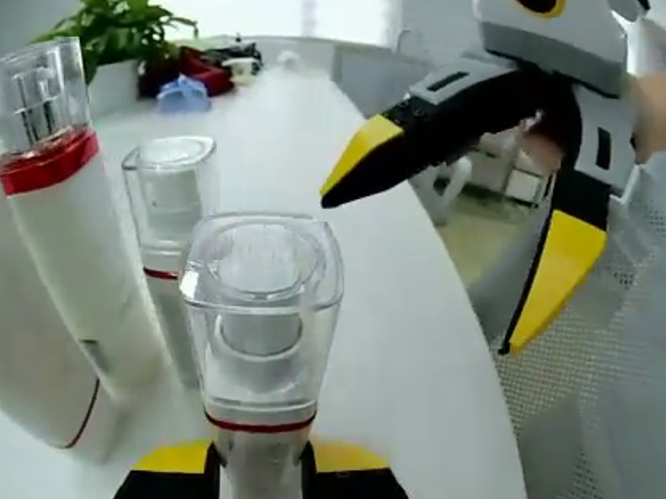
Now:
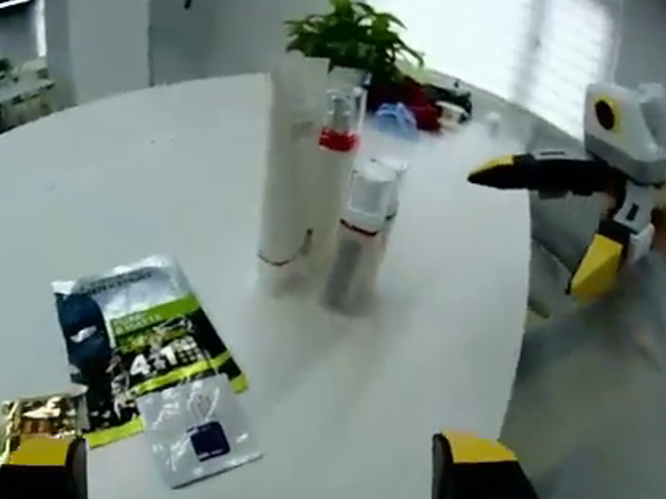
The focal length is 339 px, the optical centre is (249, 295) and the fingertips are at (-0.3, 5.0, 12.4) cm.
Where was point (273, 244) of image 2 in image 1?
[54, 427]
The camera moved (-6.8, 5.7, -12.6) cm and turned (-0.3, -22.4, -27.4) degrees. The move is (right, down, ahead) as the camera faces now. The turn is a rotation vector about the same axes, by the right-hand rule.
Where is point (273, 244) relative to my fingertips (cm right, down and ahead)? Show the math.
Match in image 1: (54, 427)
Lens distortion: too large to triangulate
Estimated depth ≈ 25.5 cm
Right of the camera = (x - centre x) * depth / focal length = (273 - 249) * 25.5 / 339 = 1.8 cm
Down from the camera = (y - centre y) * depth / focal length = (244 - 295) * 25.5 / 339 = -3.8 cm
Offset = (right, down, depth) - fingertips = (1.8, -3.8, 25.5) - (-0.3, 5.0, 12.4) = (2.1, -8.8, 13.1) cm
Would closing now pinch that exact spot? no
